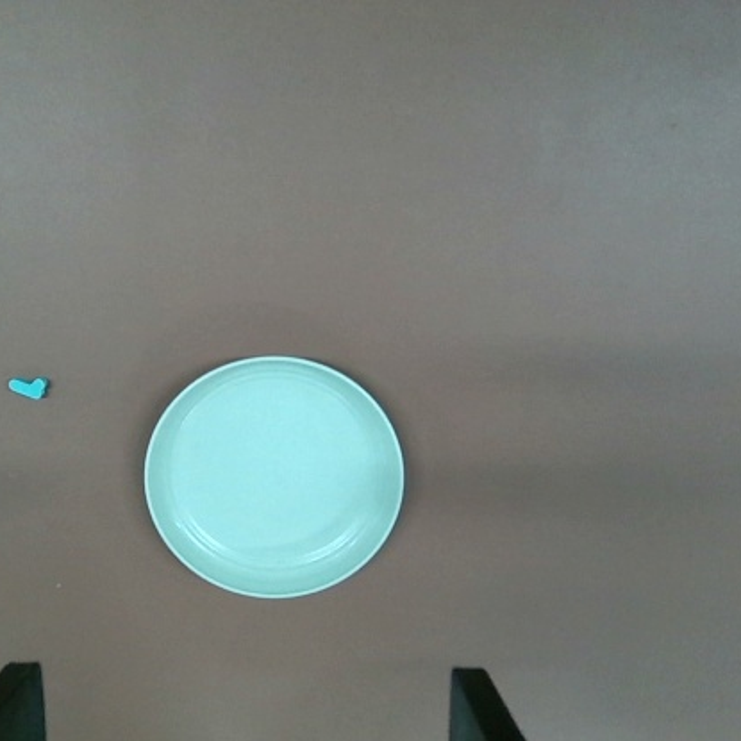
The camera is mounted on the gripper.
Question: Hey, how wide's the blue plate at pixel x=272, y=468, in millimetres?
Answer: 197 millimetres

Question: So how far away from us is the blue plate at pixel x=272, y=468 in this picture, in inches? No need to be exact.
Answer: 22 inches

